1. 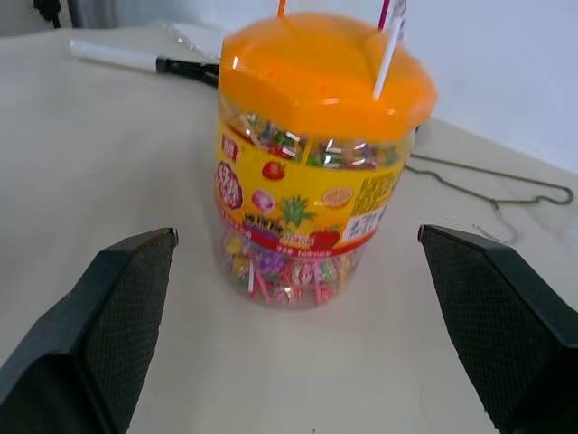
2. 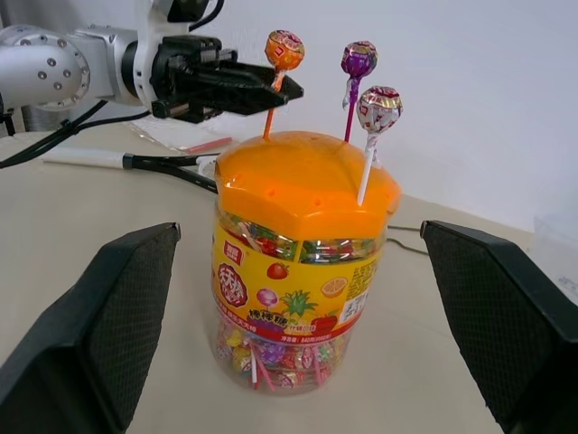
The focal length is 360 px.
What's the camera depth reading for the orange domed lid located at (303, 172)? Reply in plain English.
The camera is 23.1 cm from the orange domed lid located at (303, 172).

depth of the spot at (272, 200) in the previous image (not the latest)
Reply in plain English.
22.7 cm, roughly.

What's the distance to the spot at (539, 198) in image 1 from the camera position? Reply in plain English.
It's roughly 49.4 cm from the lens.

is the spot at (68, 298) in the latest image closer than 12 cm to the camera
yes

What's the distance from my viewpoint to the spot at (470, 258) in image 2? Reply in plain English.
Somewhere near 7.8 cm.

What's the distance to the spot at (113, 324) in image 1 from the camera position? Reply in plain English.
Around 6.4 cm.

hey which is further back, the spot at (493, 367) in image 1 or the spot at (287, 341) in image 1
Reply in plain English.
The more distant is the spot at (287, 341) in image 1.

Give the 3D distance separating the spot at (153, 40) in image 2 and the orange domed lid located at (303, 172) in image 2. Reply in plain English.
Just about 15.3 cm.

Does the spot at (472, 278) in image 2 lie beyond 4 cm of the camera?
yes

